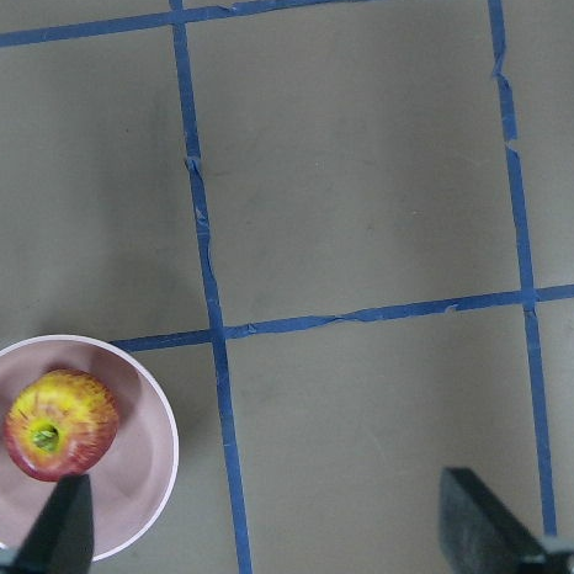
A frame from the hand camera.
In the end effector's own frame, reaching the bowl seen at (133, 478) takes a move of 78 mm to the left, 118 mm down and 261 mm forward.
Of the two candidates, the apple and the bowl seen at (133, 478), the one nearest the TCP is the apple.
